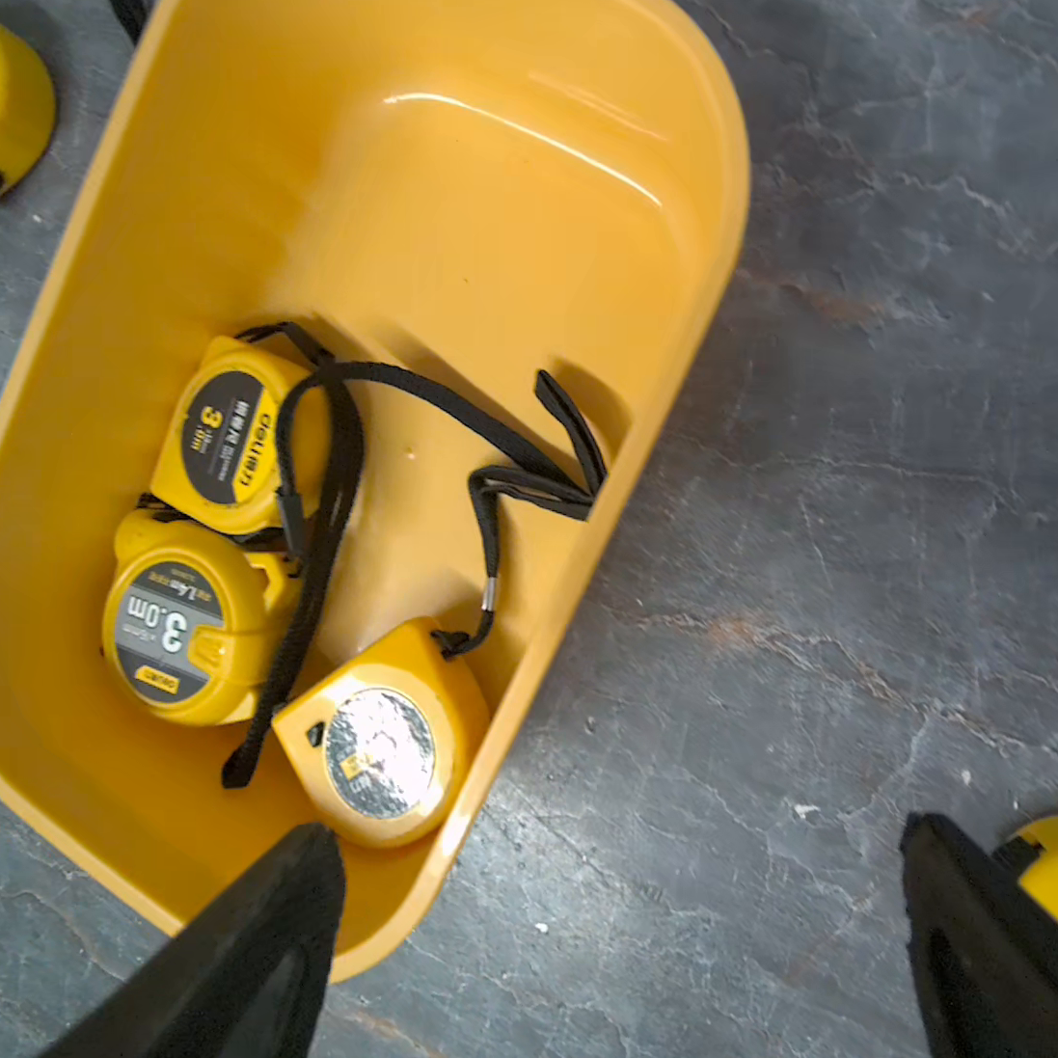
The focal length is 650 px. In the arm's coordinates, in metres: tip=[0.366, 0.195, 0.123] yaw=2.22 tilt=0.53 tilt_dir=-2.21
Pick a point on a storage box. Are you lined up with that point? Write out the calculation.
Storage box: at (402, 198)
Spot straight below the gripper: (676, 692)
Gap right in the picture ≈ -0.095 m
Gap up in the picture ≈ 0.156 m
Picture right, in the arm's axes = (cos(yaw), sin(yaw)) = (cos(2.22), sin(2.22)) = (-0.605, 0.797)
Picture up, in the arm's axes = (-sin(yaw), cos(yaw)) = (-0.797, -0.605)
Move = gap right · picture right + gap up · picture up = -0.095 · (-0.605, 0.797) + 0.156 · (-0.797, -0.605) = (-0.067, -0.170) m
Goal = tip + move = (0.366, 0.195) + (-0.067, -0.170) = (0.299, 0.025) m
Length of the move = √((-0.067)² + (-0.170)²) = 0.183 m
Lined up (within 0.02 m)? 0.183 ≥ 0.02, so no
